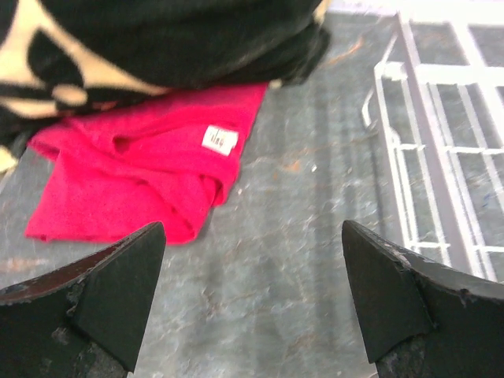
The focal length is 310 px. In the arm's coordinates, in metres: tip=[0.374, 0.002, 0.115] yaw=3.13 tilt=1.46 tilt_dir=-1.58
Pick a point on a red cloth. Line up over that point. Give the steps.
Red cloth: pixel (134, 167)
Going straight down, the gripper lands at: (253, 286)
Error right in the image ~ -0.101 m
Error up in the image ~ 0.091 m
Image right, in the arm's axes = (cos(yaw), sin(yaw)) = (cos(3.13), sin(3.13)) = (-1.000, 0.012)
Image up, in the arm's axes = (-sin(yaw), cos(yaw)) = (-0.012, -1.000)
Move = error right * image right + error up * image up = -0.101 * (-1.000, 0.012) + 0.091 * (-0.012, -1.000) = (0.100, -0.092) m
Goal = tip + move = (0.374, 0.002) + (0.100, -0.092) = (0.474, -0.090) m
Length of the move = sqrt(0.100**2 + (-0.092)**2) = 0.136 m
Lined up to begin with (within 0.02 m)? 0.136 >= 0.02, so no
